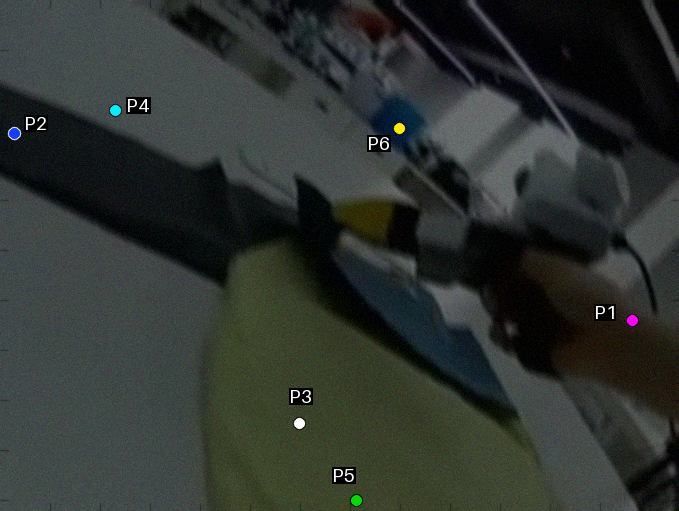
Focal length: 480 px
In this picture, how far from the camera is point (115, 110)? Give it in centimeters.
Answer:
37.4
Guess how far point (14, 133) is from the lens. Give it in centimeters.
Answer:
24.0
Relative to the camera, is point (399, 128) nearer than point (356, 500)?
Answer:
no
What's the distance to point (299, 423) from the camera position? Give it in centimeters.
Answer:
21.9
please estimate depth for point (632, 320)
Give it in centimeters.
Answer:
24.8
